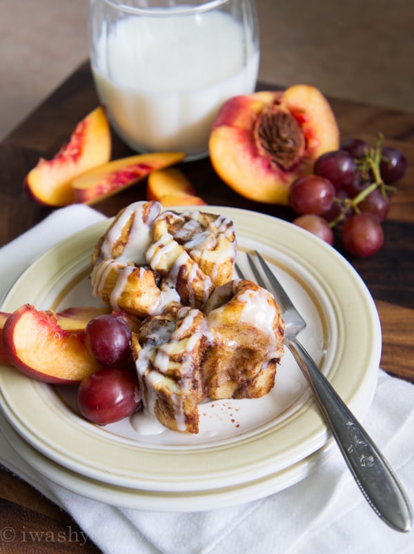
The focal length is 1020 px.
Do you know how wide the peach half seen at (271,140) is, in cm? 7
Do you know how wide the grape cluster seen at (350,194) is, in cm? 6
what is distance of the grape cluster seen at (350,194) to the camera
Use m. 0.55
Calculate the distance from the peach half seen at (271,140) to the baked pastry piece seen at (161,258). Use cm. 15
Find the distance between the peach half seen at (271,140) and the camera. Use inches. 22
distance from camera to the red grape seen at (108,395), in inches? 16
